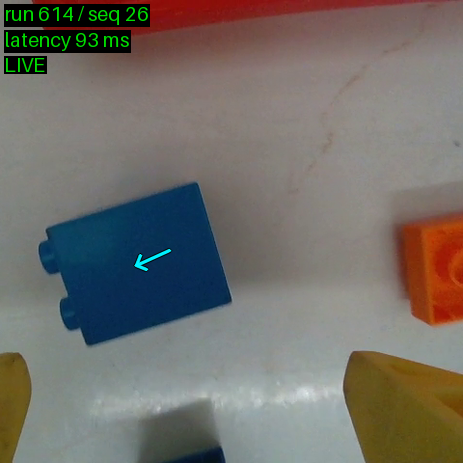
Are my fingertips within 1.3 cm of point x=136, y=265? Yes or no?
no
